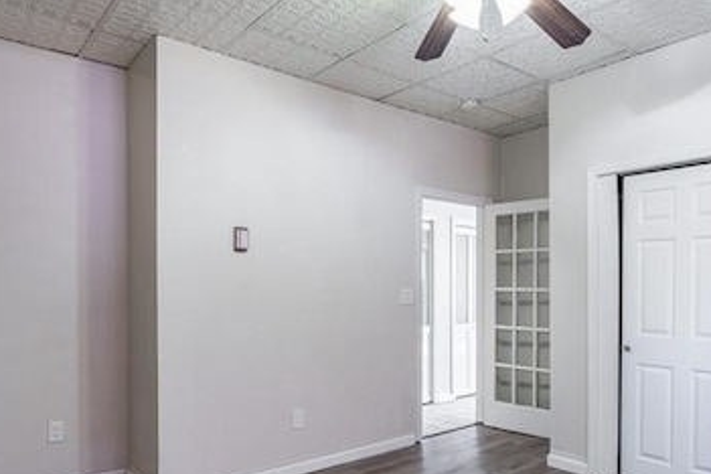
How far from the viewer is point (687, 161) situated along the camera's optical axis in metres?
3.15

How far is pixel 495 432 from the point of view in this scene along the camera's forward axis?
4.63 meters

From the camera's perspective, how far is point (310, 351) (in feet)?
12.7

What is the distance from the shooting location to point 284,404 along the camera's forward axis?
146 inches

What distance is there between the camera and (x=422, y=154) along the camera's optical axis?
4674 millimetres

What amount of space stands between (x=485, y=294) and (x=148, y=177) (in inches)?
118

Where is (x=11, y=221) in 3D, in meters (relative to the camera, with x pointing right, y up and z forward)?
(-1.99, 0.06, 3.49)

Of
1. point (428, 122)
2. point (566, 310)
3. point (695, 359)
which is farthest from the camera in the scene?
point (428, 122)

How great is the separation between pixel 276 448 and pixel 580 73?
323 centimetres

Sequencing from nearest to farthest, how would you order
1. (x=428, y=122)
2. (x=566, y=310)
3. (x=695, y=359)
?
(x=695, y=359) < (x=566, y=310) < (x=428, y=122)

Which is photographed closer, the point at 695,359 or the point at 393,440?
the point at 695,359

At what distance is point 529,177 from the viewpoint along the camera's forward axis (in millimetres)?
5000

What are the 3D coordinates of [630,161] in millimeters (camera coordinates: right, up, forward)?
(1734, 467, 3382)

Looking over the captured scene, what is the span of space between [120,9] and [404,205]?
228 centimetres

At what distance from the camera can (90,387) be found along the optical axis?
3.63 m

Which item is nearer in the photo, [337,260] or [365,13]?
[365,13]

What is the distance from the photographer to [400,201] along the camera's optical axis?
448cm

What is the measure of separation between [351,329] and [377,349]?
299mm

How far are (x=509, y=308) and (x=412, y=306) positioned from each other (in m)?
1.03

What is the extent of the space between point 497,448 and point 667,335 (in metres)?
1.63

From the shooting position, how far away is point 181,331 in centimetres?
336

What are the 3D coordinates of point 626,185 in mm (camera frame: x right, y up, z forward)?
(1777, 328, 3504)
